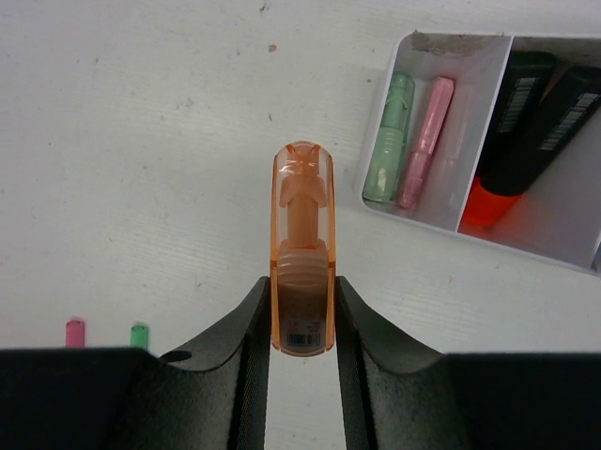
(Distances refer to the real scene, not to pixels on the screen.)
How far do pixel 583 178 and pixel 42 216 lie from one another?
0.352 m

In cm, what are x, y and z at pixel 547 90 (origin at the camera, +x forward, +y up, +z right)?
(17.6, 6.8, 11.5)

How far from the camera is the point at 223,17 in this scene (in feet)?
0.831

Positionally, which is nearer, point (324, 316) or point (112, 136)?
point (324, 316)

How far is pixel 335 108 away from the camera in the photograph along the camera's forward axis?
0.259 m

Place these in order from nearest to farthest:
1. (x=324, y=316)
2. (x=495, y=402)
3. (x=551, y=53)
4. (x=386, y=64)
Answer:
(x=495, y=402) → (x=324, y=316) → (x=551, y=53) → (x=386, y=64)

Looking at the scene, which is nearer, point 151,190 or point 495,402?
point 495,402

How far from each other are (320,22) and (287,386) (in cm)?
27.1

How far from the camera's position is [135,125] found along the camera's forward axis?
0.880ft

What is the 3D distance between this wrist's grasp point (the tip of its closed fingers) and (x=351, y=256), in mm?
129

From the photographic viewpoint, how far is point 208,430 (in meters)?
0.056

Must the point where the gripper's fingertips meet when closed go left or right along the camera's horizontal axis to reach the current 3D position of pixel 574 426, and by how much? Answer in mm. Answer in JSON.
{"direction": "right", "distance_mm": 23}

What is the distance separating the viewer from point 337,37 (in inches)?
9.89

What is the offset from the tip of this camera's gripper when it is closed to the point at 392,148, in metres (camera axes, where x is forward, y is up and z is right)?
(0.093, 0.072, 0.057)

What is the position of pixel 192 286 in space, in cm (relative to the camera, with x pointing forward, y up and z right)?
(28.5, -4.3, -8.9)

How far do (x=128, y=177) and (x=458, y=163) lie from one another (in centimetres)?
22.8

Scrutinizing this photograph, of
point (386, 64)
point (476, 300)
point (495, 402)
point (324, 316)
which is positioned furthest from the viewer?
point (476, 300)

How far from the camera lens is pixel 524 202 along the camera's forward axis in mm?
213

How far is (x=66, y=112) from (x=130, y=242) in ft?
0.349

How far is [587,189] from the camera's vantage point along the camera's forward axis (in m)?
0.163

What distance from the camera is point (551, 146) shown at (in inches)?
7.18

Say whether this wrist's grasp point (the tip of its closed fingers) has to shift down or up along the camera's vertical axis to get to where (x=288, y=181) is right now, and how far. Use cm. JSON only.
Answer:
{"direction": "up", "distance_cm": 3.5}

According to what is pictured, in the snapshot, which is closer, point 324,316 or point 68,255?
point 324,316

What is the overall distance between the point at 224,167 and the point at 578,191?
0.213 meters

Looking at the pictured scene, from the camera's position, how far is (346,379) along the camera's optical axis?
9.5 centimetres

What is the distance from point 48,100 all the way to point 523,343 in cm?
39.9

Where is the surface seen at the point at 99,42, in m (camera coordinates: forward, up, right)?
(0.261, 0.135, -0.149)
